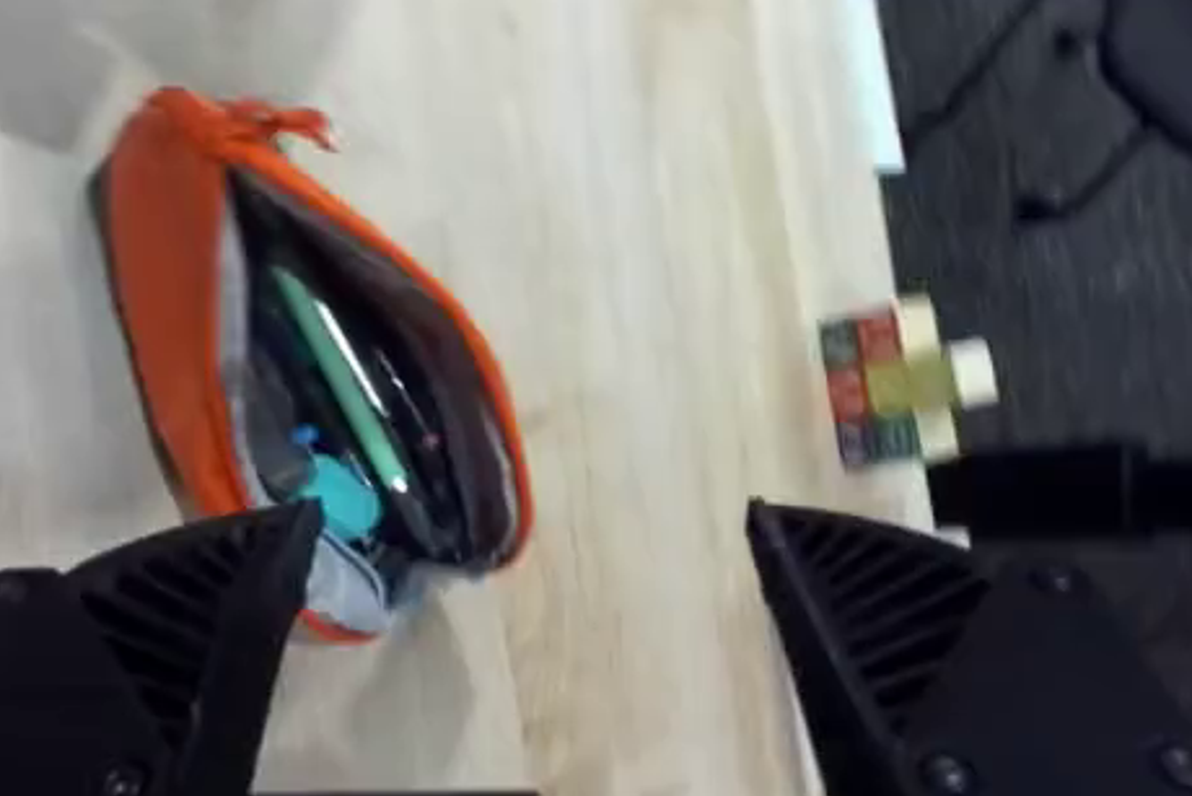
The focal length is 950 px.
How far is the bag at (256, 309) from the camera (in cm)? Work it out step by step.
Physical size ≈ 20.8 cm
Edge pixels: (124, 128), (444, 565)
Size in the image = √((444 - 124)² + (565 - 128)²) = 542 px
Depth = focal length · physical size / size in the image = 950 · 20.8 / 542 = 36.5 cm
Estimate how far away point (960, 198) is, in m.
2.138
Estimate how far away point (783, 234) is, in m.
0.569
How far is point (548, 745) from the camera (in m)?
0.467
